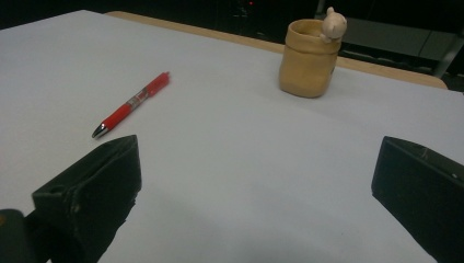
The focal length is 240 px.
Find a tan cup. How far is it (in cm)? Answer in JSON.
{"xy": [308, 58], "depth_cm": 28.6}
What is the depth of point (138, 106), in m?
0.291
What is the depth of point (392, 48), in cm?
154.3
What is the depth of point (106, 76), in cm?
34.8
